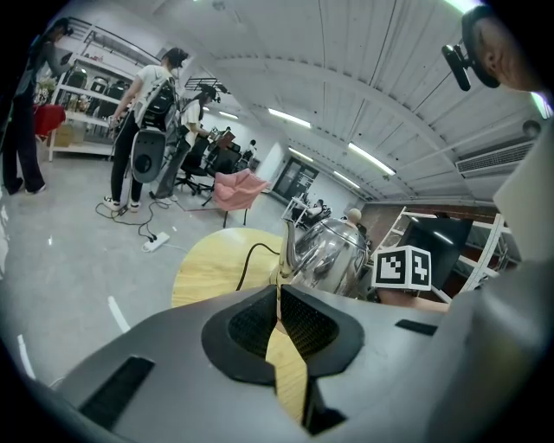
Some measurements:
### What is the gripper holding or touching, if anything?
The gripper doesn't appear to be holding anything, though a shiny metal object is just beyond its jaws.

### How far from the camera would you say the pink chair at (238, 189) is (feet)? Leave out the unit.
5.7

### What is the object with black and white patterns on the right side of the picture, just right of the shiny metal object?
A cube with square black-and-white markers

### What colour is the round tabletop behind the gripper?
Light yellow wood

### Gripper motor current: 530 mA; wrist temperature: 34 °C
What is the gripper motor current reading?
The gripper motor current is 530 mA.

